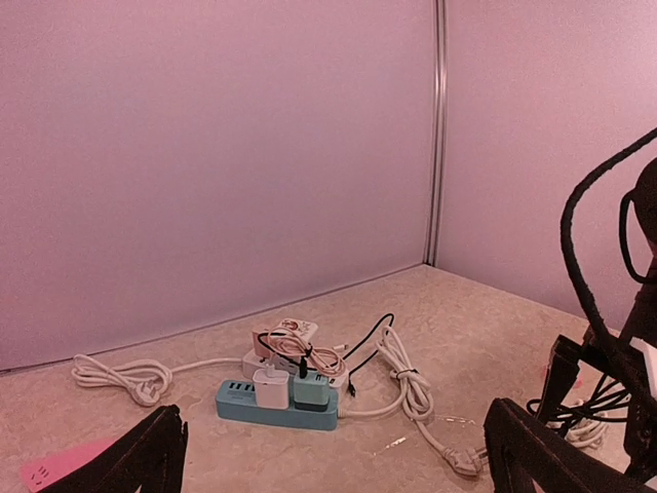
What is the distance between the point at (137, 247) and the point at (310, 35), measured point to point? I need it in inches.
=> About 21.8 inches
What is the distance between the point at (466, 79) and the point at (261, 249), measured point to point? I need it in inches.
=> About 29.4 inches
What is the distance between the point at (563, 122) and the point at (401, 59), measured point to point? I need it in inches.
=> About 17.7 inches
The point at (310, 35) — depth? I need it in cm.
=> About 68.8 centimeters
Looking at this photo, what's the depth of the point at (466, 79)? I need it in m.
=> About 0.921 meters
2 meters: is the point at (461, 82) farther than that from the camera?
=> No
